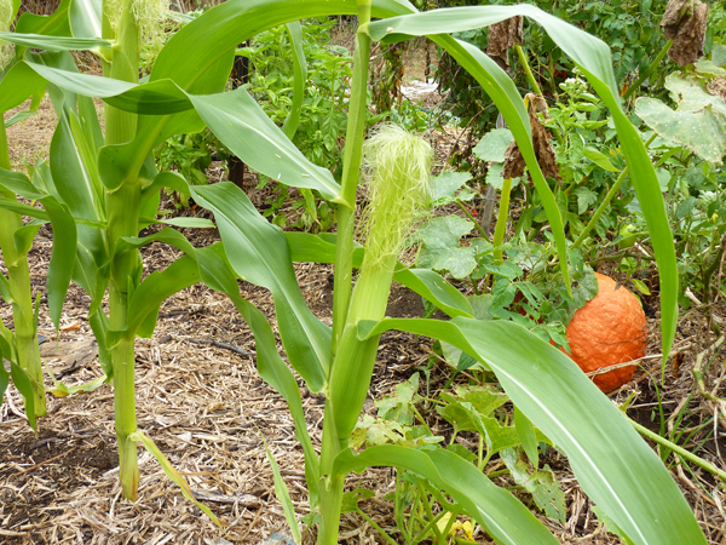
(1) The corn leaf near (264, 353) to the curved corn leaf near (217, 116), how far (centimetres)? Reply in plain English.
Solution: It's about 21.8 cm.
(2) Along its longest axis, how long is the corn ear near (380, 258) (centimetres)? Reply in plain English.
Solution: Approximately 28.0 cm.
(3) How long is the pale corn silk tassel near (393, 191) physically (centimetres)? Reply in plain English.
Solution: Somewhere around 12.3 cm.
